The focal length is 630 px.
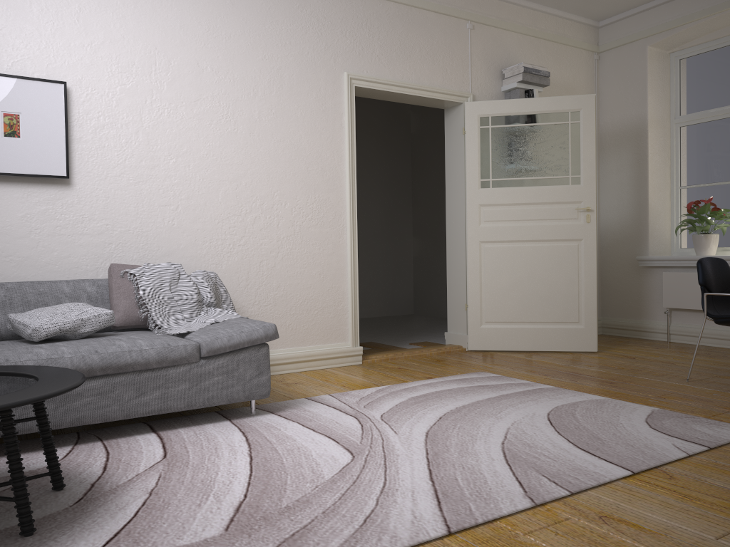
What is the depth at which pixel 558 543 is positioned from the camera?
1830 millimetres

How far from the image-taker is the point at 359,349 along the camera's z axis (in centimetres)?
494

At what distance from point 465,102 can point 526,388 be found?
8.92 feet

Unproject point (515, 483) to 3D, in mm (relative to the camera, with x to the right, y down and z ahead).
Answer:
(456, 759, 2292)

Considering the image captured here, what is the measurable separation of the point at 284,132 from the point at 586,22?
3.56 meters

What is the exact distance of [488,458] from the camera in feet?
8.46

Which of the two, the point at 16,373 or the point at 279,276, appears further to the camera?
the point at 279,276

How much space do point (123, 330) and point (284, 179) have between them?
157 centimetres

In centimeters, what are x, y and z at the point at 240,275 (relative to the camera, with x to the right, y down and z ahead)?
(-105, 1, 444)

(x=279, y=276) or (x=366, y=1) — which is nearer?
(x=279, y=276)

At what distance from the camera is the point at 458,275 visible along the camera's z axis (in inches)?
222

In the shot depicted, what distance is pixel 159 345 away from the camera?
3.05 m

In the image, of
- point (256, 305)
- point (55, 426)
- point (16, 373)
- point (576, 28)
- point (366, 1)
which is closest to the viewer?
point (16, 373)

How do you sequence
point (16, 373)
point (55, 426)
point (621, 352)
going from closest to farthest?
point (16, 373)
point (55, 426)
point (621, 352)

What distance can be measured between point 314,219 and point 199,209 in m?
0.87

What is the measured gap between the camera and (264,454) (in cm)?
269

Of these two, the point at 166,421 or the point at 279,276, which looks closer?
the point at 166,421

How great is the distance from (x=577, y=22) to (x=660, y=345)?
3270 millimetres

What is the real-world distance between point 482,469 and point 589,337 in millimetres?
3167

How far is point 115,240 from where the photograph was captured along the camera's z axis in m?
3.98

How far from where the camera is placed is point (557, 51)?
243 inches

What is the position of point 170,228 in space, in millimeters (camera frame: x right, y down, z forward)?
(-1450, -304, 4171)

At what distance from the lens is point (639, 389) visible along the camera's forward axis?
152 inches
